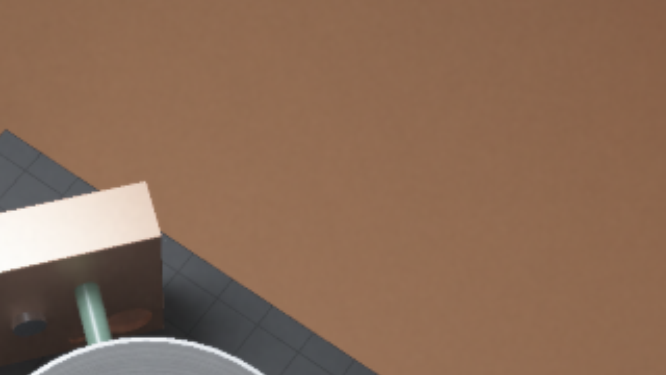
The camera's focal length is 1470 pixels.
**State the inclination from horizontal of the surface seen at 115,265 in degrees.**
about 90 deg

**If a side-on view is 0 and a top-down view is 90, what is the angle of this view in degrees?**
about 59 deg

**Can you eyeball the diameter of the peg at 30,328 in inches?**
about 1 inch

